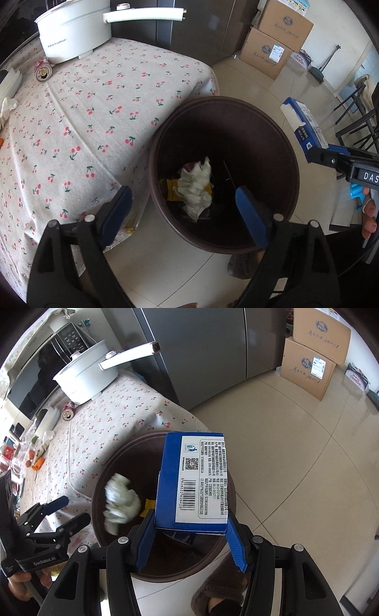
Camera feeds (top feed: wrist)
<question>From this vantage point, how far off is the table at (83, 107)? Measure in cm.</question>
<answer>Around 17.1 centimetres.</answer>
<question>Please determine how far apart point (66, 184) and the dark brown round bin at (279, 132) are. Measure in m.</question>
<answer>Roughly 0.342 metres in a straight line.</answer>
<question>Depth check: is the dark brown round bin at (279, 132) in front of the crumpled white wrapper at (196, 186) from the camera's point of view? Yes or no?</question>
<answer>Yes.</answer>
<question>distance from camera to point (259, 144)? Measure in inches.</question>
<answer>11.3 inches.</answer>
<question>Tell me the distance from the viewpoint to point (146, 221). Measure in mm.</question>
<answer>Its depth is about 390 millimetres.</answer>
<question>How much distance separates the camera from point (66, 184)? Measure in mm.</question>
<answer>Somewhere near 116 millimetres.</answer>
